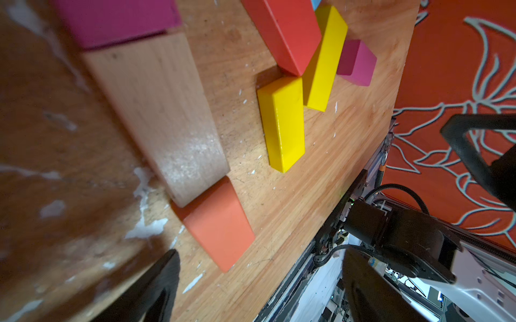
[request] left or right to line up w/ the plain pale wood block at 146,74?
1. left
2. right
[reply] 1
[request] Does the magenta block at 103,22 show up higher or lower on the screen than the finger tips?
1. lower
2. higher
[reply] 2
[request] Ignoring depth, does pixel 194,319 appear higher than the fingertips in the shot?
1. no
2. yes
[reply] 1
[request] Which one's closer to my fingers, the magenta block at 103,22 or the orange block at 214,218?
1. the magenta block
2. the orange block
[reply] 2
